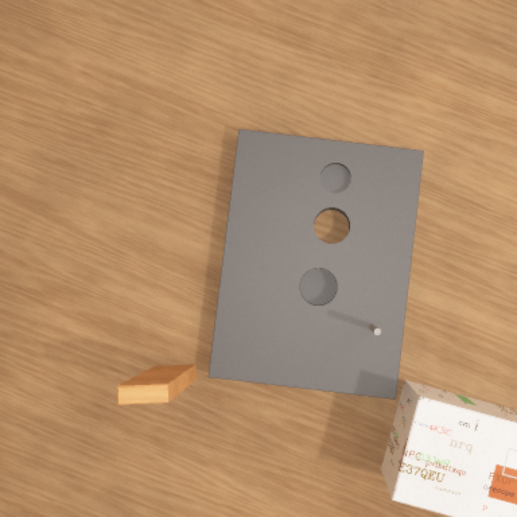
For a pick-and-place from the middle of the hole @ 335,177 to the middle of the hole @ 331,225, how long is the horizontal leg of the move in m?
Approximately 0.03 m.
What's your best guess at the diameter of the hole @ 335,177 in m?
Approximately 0.02 m.
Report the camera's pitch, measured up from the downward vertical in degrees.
Approximately 6°.
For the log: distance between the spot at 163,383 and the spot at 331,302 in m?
Approximately 0.12 m.
